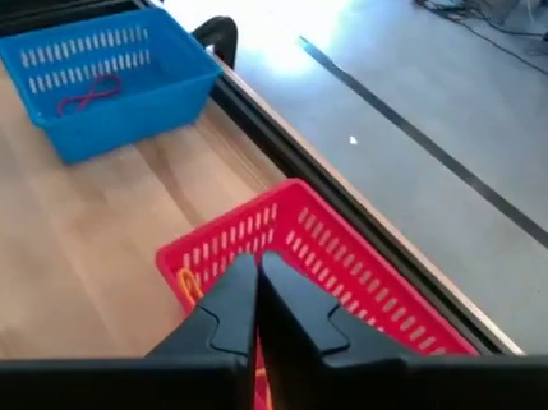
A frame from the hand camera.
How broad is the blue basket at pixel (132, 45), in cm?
15.2 centimetres

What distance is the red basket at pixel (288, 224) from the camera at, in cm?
29.0 centimetres

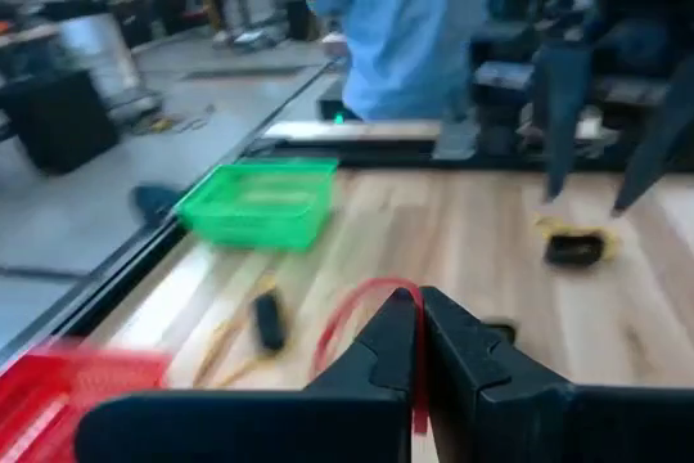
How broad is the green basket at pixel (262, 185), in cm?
16.1 centimetres

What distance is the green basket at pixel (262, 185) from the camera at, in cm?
52.3 centimetres

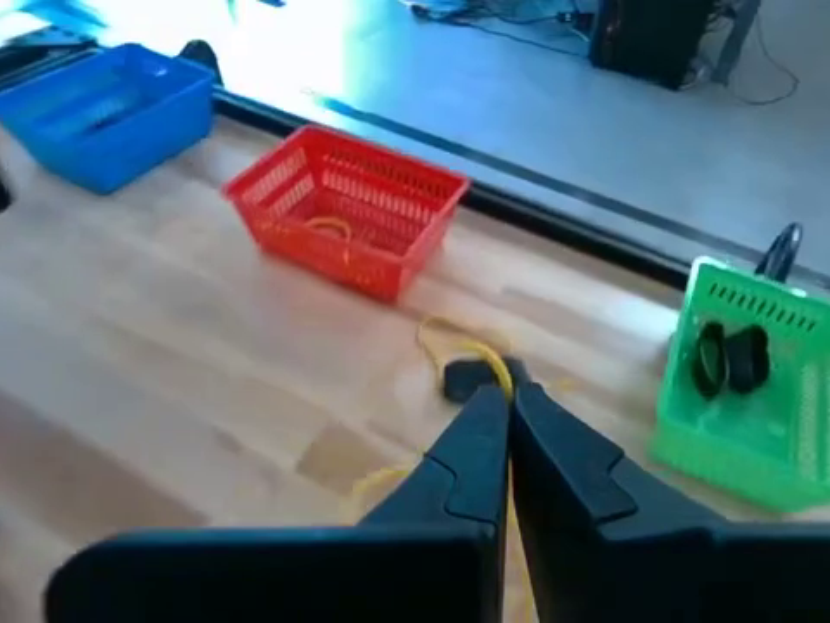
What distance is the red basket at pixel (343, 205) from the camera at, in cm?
48.6 centimetres

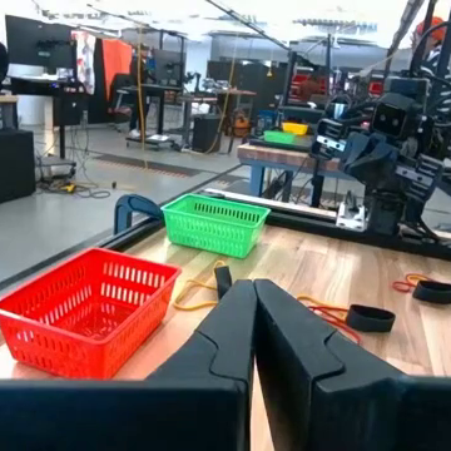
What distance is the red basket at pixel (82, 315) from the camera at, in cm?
42.9 centimetres

